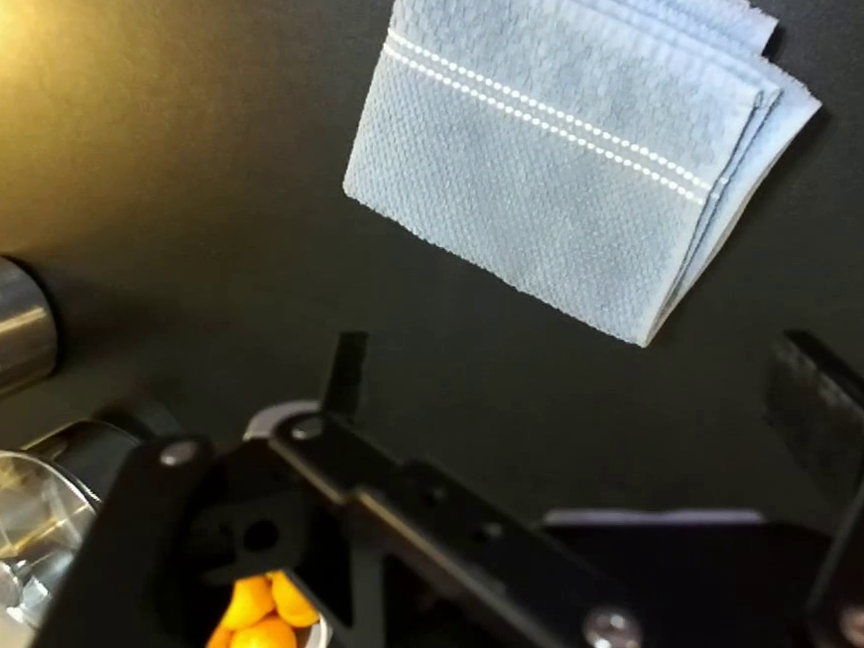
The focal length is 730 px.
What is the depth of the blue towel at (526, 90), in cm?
40.5
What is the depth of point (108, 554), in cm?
8.8
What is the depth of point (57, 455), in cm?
59.7
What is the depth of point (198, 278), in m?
0.581
